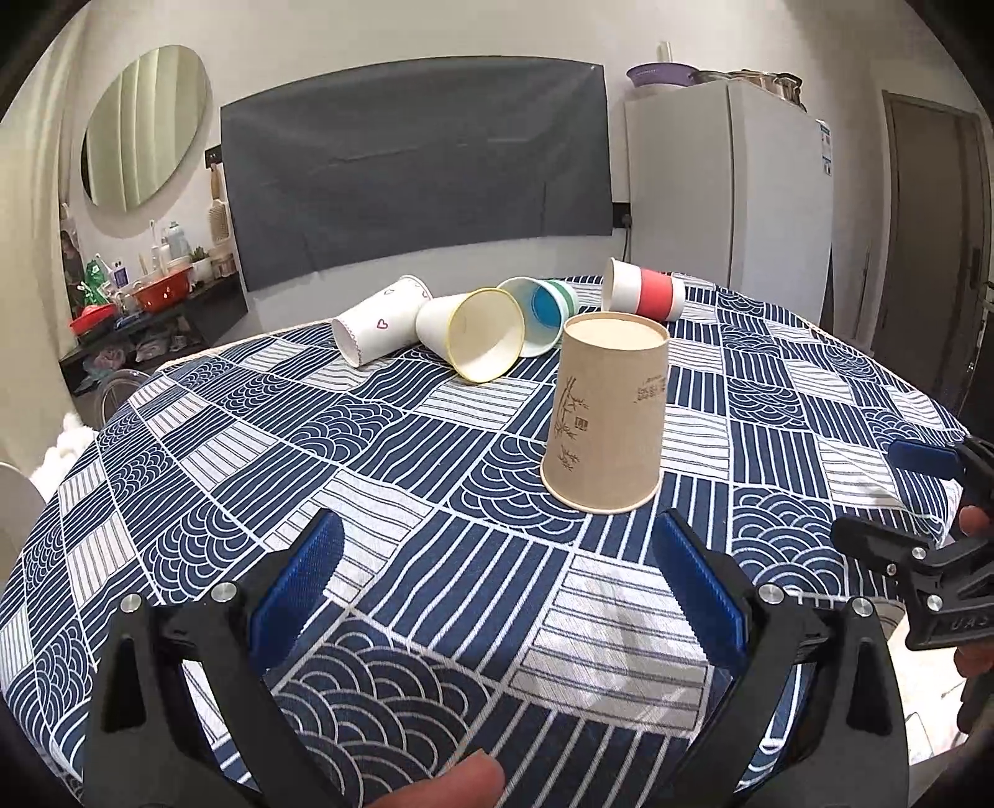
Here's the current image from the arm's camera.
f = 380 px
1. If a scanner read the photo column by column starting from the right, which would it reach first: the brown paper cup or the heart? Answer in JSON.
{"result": "the brown paper cup"}
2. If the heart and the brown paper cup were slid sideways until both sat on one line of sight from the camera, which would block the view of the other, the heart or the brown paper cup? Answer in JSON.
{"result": "the brown paper cup"}
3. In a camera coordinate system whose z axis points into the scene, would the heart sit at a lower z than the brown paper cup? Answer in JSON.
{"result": "no"}
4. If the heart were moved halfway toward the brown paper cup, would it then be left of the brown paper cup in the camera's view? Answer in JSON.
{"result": "yes"}
